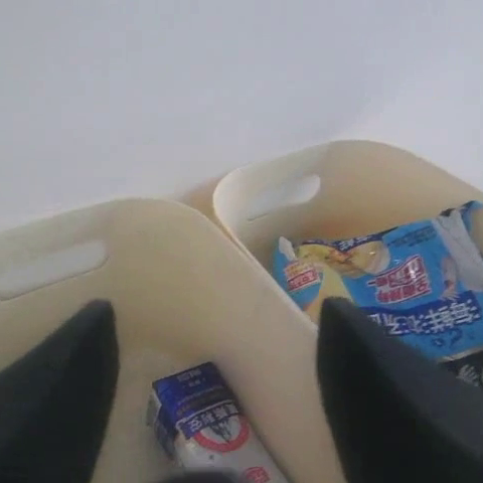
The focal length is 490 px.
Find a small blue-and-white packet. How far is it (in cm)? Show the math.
Pixel: (205, 424)
Endpoints: (174, 460), (246, 416)
Apparent span = sqrt((246 - 174)^2 + (460 - 416)^2) = 84 px
Physical span ≈ 4.9 cm
Distance from the camera = focal length * physical span / apparent span = 490 * 4.9 / 84 = 28.6 cm
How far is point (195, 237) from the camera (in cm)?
30.6
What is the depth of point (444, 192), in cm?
37.4
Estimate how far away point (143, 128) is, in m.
0.293
